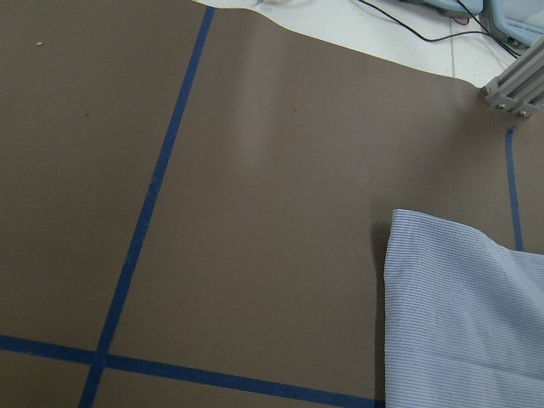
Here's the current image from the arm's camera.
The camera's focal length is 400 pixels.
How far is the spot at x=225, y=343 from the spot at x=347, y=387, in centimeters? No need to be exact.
I'd say 11 cm.
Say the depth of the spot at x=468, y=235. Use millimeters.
Estimated at 397 mm.
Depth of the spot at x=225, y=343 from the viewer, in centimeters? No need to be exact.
Its depth is about 33 cm.
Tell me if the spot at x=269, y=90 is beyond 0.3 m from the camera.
Yes.
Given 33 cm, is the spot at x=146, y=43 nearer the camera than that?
No.
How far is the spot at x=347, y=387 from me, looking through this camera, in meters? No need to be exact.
The depth is 0.34 m.
